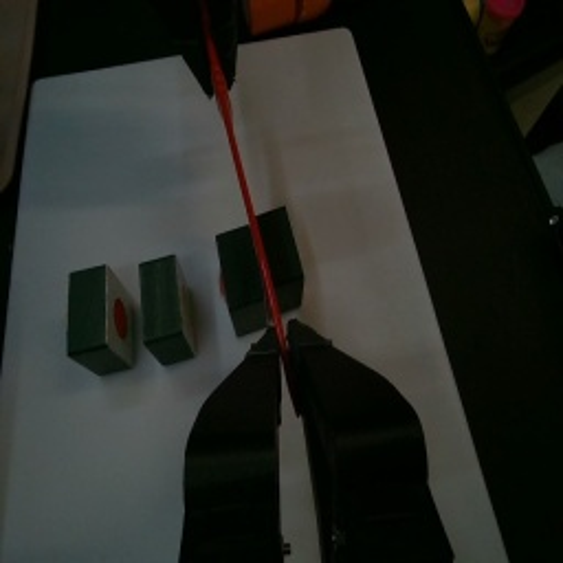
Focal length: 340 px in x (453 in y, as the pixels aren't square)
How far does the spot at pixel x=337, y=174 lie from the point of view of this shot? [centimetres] Approximately 24.4 cm.
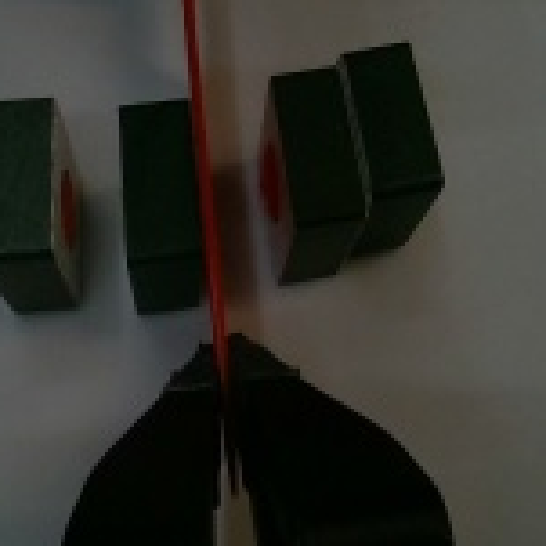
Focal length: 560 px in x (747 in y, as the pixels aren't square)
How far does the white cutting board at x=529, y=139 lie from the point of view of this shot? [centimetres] Approximately 20.3 cm.
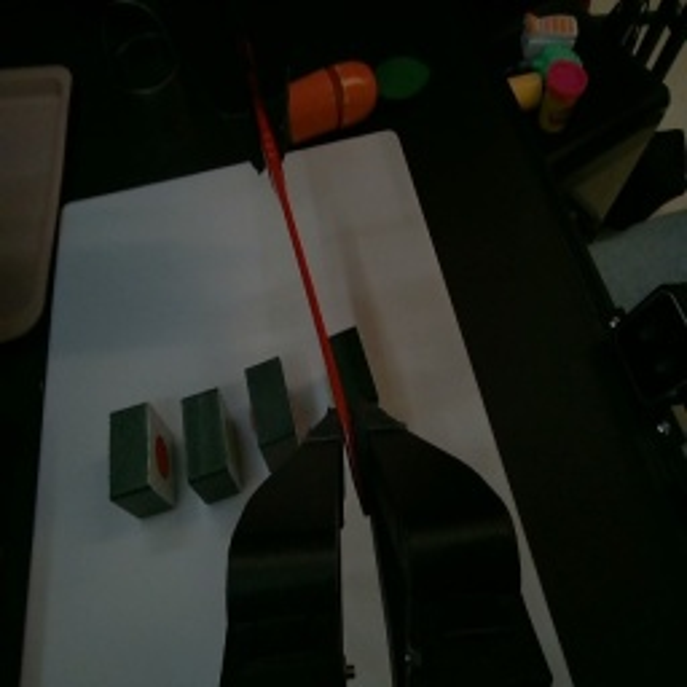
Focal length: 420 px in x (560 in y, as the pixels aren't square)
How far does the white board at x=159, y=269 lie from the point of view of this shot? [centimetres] Approximately 29.5 cm.
